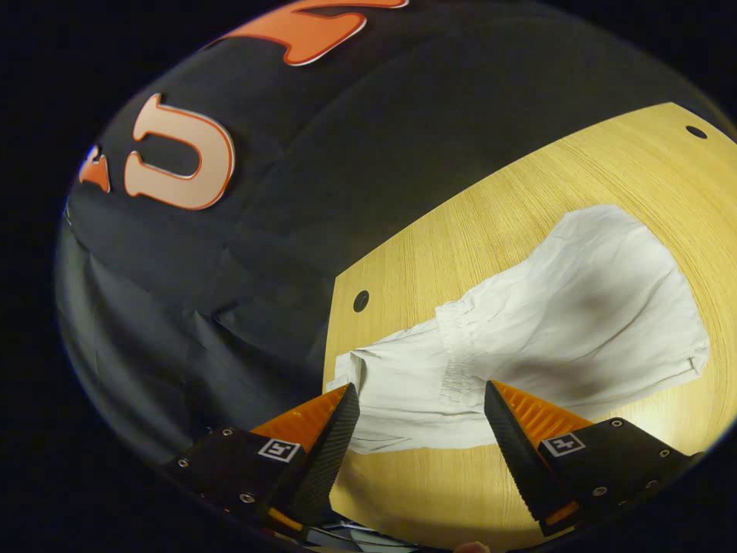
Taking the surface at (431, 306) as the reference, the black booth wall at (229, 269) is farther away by 23.6 cm.
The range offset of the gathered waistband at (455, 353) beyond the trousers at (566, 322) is 8.8 cm.
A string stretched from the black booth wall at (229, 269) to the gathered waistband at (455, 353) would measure 58.7 cm.
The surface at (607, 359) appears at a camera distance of 12.0 cm.
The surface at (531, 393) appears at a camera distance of 17.0 cm.
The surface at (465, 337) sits 25.7 cm from the camera.
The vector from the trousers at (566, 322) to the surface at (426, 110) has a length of 36.9 cm.
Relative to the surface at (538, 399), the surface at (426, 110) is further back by 19.2 cm.
